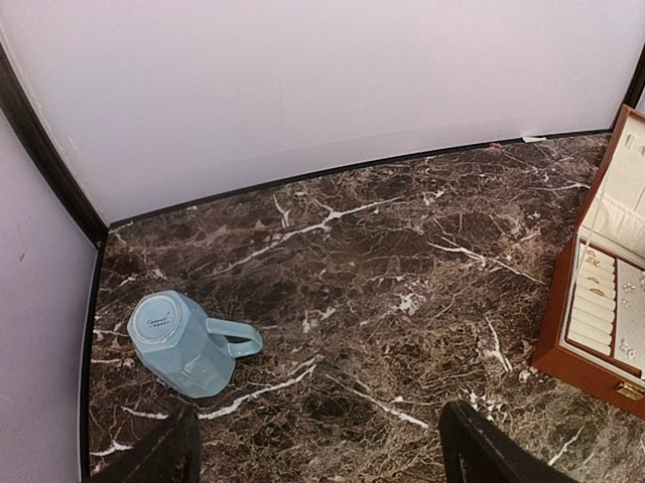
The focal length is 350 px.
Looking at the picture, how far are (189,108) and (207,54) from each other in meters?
0.080

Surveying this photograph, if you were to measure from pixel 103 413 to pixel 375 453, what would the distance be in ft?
0.996

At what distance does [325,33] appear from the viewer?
0.389 metres

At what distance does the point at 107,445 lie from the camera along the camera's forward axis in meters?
0.291

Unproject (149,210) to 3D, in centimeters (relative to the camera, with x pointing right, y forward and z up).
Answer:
(-27.6, 53.6, 5.4)

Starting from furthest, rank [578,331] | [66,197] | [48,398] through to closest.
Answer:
[66,197], [48,398], [578,331]

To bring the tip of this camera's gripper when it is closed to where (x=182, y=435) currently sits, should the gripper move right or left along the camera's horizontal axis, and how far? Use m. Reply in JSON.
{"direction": "left", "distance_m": 0.038}

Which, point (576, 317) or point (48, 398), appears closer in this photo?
point (576, 317)

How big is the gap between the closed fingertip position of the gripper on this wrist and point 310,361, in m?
0.266

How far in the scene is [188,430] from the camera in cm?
8.4

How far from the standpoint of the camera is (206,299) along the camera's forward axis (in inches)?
15.97

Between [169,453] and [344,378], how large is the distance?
0.936 feet

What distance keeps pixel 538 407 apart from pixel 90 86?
659mm

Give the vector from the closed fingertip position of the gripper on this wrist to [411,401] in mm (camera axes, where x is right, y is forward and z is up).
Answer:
(95, 219, -105)

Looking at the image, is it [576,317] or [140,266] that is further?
[140,266]

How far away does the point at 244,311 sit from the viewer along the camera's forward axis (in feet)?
1.289

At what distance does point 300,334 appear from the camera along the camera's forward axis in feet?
1.213

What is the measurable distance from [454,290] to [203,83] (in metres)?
0.409

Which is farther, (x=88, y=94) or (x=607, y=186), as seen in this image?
(x=88, y=94)

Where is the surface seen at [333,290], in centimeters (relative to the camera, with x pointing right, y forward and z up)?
(2.2, 40.2, -5.5)

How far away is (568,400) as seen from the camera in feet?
0.921

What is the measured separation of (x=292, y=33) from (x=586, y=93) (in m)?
0.631

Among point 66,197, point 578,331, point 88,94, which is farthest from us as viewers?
point 66,197

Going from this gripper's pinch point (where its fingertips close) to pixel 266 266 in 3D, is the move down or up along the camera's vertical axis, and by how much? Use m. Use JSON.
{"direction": "up", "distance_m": 0.025}

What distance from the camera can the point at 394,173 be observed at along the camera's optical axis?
1.712ft

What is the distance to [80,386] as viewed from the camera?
0.376 metres

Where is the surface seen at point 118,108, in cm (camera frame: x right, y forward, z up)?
(-26.4, 39.2, 18.2)
